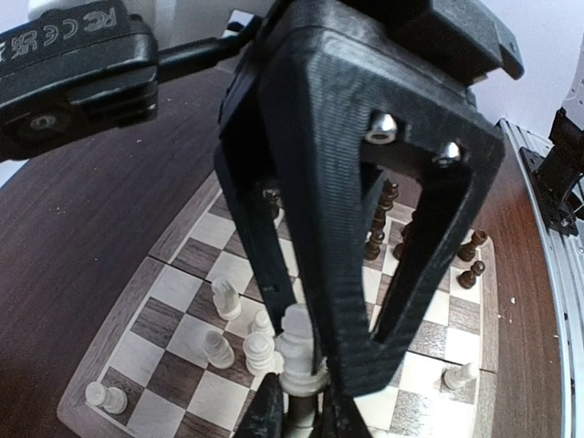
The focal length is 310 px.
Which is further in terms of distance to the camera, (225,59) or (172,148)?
(172,148)

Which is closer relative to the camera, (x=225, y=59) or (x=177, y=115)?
(x=225, y=59)

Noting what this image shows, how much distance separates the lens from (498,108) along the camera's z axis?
20.60 inches

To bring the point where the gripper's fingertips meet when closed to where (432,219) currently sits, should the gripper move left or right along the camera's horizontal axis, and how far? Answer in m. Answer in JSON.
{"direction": "right", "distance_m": 0.033}

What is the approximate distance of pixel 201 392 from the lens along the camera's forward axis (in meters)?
0.17

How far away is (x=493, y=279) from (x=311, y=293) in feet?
0.82

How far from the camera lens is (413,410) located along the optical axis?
0.17 metres

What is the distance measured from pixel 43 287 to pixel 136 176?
0.16 m

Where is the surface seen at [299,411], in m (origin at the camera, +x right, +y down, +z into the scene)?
(0.000, 0.056, 0.082)

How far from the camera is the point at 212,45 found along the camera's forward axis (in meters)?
0.07

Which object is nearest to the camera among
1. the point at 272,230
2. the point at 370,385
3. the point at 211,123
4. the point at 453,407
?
the point at 370,385

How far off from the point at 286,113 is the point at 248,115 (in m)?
0.04

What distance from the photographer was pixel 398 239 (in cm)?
25.9

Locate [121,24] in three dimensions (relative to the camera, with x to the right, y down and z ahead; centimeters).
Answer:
(-3.9, -4.4, 4.9)

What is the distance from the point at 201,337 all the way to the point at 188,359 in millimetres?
18

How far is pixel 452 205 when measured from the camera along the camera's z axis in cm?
7.1

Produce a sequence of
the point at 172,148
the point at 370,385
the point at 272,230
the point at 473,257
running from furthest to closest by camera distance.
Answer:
1. the point at 172,148
2. the point at 473,257
3. the point at 272,230
4. the point at 370,385

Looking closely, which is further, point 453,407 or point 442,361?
point 442,361

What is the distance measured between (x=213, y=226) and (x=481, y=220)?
0.30m

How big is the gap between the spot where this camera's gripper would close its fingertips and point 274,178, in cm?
7.1

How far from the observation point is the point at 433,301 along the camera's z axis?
0.22m

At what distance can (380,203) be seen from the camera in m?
0.24

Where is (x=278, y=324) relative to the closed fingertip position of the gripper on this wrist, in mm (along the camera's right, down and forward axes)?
(-8, -21, 7)

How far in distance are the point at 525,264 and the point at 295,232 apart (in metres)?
0.35

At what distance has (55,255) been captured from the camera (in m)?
0.23

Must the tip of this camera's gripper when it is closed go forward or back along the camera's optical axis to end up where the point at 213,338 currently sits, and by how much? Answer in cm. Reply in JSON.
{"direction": "forward", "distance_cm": 6.8}

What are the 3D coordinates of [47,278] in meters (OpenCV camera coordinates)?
(-0.236, 0.048, 0.219)
